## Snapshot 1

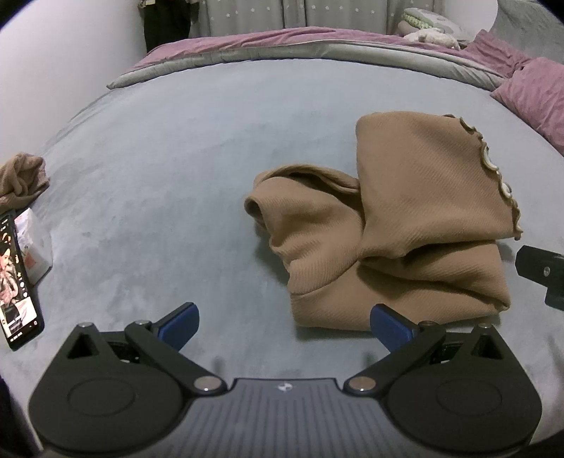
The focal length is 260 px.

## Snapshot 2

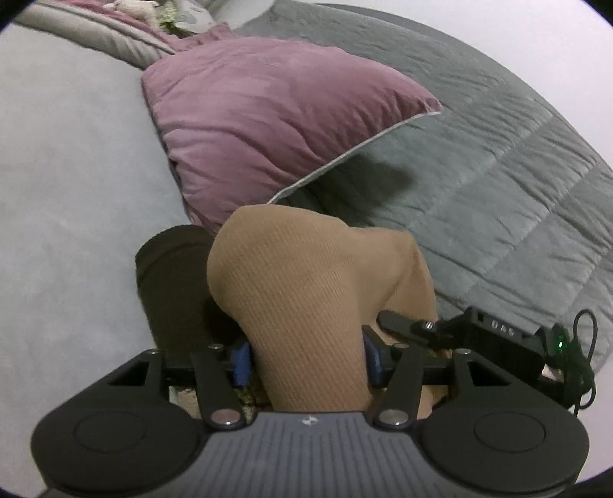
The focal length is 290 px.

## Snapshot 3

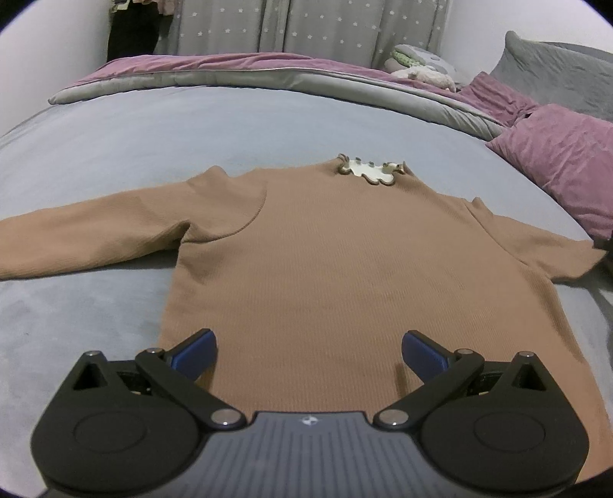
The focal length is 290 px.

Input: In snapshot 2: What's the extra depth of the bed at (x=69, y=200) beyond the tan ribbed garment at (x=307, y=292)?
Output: Estimated 8.7 cm.
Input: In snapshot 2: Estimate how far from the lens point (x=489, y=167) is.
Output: 42.8 cm, roughly.
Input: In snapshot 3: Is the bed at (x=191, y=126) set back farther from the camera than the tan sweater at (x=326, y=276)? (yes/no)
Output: Yes.
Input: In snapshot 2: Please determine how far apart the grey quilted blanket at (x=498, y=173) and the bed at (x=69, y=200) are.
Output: Roughly 63.2 cm.
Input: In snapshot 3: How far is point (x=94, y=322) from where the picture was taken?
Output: Approximately 14.9 cm.
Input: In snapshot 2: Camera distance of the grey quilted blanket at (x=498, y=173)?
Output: It's 41.8 cm away.
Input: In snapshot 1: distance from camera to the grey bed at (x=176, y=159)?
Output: I'd estimate 36.5 cm.
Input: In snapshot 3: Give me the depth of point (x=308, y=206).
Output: It's about 27.6 cm away.
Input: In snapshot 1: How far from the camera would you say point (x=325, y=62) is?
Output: Roughly 75.2 cm from the viewpoint.
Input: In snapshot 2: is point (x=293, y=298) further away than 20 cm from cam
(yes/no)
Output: No.
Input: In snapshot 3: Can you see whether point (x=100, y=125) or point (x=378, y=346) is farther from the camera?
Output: Point (x=100, y=125), it's more distant.
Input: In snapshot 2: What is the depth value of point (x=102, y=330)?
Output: 16.8 cm, roughly.
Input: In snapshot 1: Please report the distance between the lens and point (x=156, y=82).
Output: Point (x=156, y=82) sits about 79.8 cm away.
